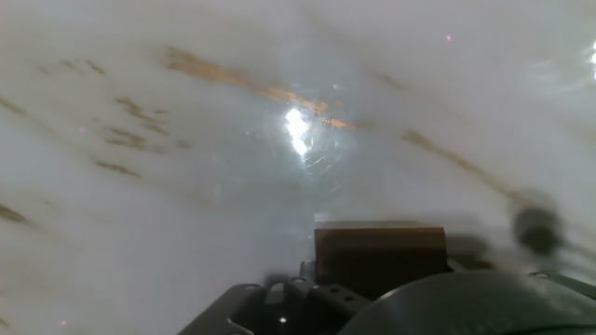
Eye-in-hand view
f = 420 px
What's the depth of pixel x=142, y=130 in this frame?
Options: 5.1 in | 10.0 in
10.0 in

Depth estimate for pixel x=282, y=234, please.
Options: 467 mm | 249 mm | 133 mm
249 mm

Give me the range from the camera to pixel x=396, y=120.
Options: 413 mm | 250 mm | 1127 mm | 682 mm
250 mm

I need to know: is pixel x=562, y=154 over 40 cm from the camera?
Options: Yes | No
No

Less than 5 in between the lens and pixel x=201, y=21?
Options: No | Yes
No

